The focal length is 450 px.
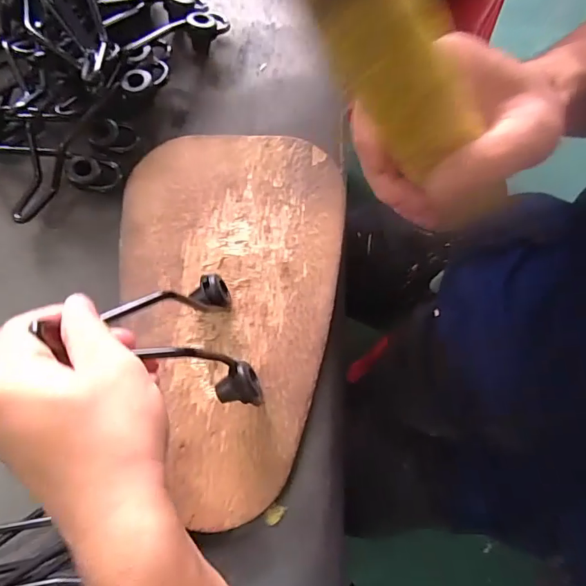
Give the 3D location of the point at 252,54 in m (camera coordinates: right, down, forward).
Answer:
(-0.044, -0.262, 0.494)

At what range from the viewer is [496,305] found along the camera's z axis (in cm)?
40.5

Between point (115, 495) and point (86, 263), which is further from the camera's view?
point (86, 263)

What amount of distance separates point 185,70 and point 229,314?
0.273m

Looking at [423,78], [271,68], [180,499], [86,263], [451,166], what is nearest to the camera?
[423,78]

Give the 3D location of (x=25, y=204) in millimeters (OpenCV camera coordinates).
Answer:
(-254, -84, 428)

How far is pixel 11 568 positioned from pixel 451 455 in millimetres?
378

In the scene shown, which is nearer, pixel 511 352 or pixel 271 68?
pixel 511 352

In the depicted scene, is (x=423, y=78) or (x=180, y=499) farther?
(x=180, y=499)

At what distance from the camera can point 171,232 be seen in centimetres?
43.0

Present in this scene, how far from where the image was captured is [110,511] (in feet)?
0.579

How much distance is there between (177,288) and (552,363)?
12.39 inches

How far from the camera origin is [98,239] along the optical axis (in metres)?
0.445

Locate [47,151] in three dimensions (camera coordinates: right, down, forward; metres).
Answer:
(-0.236, -0.136, 0.432)

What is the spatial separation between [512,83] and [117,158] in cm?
36.2

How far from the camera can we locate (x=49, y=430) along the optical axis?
185mm

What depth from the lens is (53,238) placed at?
0.443 m

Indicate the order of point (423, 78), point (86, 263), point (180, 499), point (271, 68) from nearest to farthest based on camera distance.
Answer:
1. point (423, 78)
2. point (180, 499)
3. point (86, 263)
4. point (271, 68)

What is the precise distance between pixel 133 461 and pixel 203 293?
0.213 m

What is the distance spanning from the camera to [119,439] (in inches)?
7.45

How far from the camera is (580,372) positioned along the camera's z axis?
309mm

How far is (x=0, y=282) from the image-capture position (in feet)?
1.422

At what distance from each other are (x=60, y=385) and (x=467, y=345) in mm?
356
